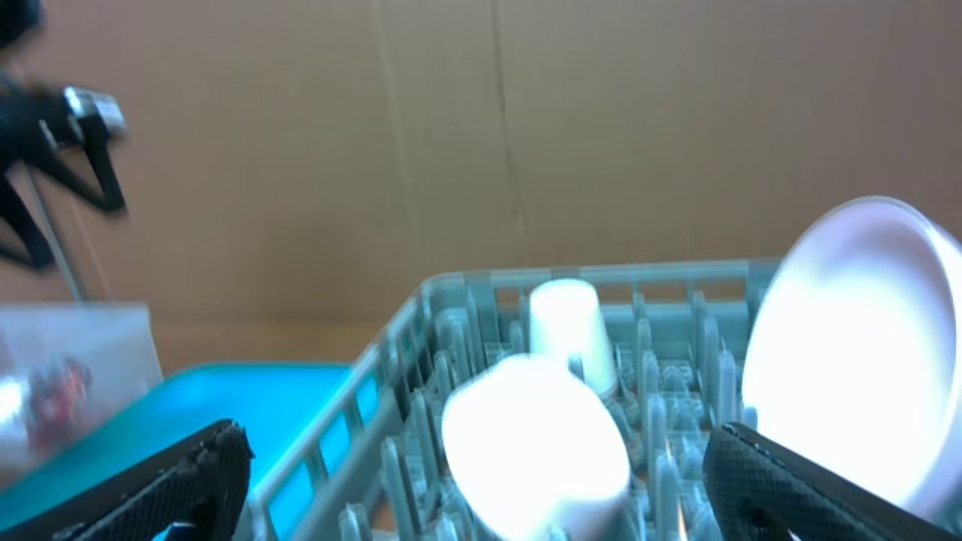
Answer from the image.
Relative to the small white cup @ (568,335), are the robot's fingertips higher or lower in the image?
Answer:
Lower.
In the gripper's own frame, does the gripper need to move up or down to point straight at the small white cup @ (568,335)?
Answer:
Down.
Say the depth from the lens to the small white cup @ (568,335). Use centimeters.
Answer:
About 39.8 cm.
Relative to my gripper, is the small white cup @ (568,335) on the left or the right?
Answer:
Right.
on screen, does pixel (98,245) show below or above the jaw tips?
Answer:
Above.
